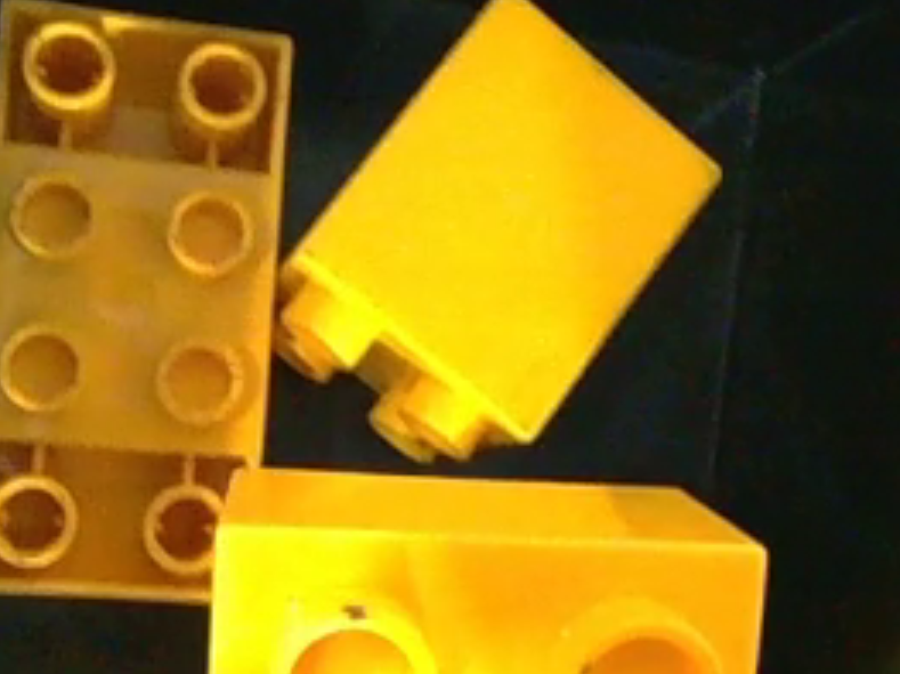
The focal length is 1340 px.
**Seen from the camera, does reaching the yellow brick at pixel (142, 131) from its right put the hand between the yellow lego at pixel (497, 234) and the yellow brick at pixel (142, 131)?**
yes

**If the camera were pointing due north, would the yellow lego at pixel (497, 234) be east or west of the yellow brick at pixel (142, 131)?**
east

